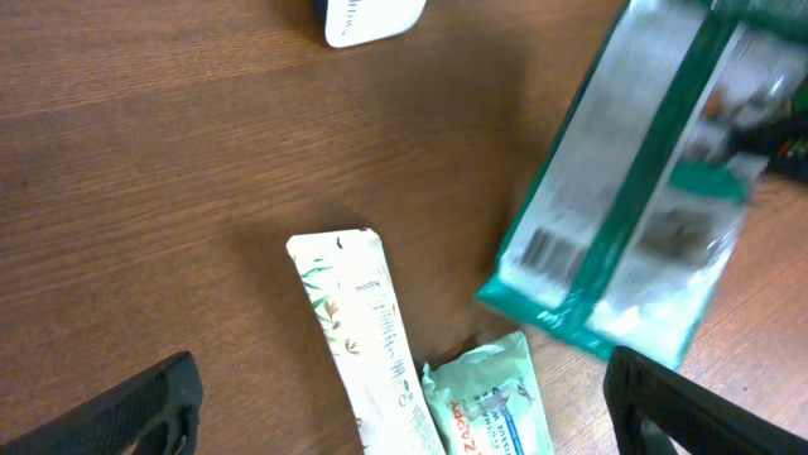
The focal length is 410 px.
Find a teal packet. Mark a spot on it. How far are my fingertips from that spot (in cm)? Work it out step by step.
Where the fingertips would meet: at (401, 373), depth ≈ 9.5 cm
Teal packet: at (619, 244), depth ≈ 27.2 cm
Forward = object depth - fingertip depth = 27.2 - 9.5 = 17.7 cm
Right of the fingertips ≈ 14.3 cm
Down from the fingertips ≈ -2.3 cm
Straight-line distance = sqrt(forward^2 + right^2 + down^2) = sqrt(17.7^2 + 14.3^2 + (-2.3)^2) = 22.9 cm
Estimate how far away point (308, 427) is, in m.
0.246
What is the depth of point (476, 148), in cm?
34.5
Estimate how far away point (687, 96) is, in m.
0.265
